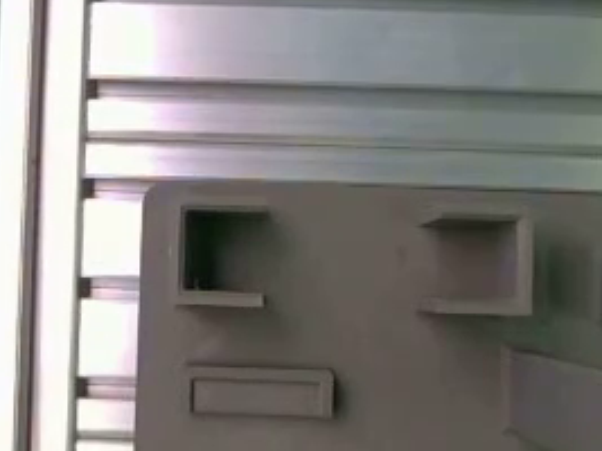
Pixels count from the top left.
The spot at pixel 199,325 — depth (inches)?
13.7 inches
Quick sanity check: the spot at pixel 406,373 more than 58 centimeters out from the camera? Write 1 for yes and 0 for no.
0
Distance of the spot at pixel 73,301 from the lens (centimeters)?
34.9 centimeters
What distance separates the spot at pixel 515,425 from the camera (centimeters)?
34.3 centimeters
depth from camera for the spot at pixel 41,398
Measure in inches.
13.7 inches
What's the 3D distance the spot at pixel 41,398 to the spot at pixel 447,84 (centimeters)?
20.5 centimeters
